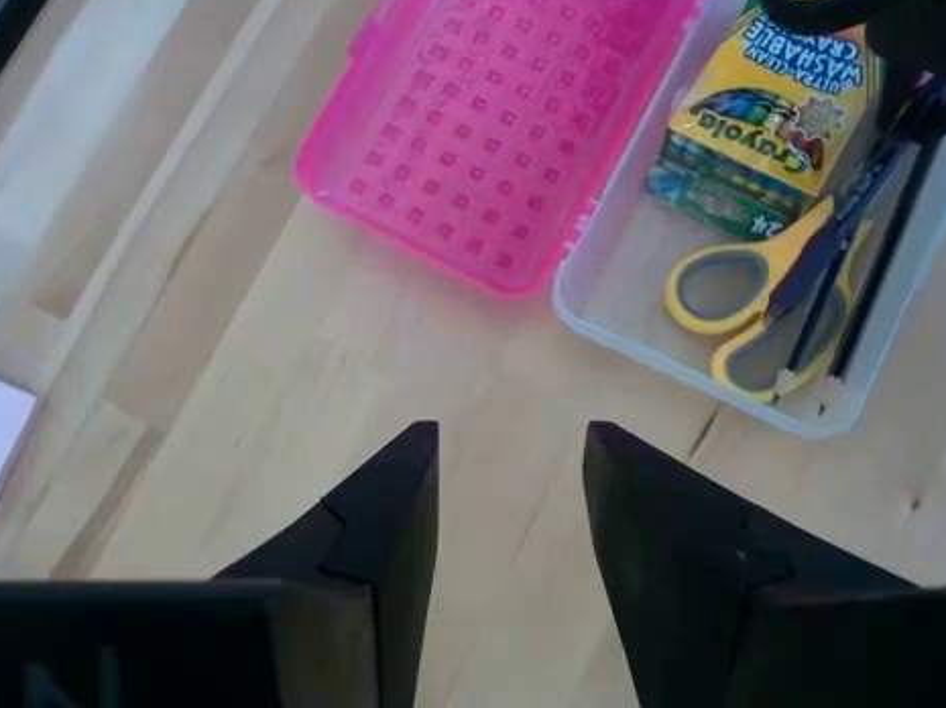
Operator: Between saying the yellow-green crayon box at pixel <765, 119> is on the photo's right and saying it is on the photo's left, which is accurate, the second or the first?
Robot: the first
Operator: Which side of the frame should the arm head for if it wants to avoid the yellow-green crayon box at pixel <765, 119>: right or left?
Robot: left
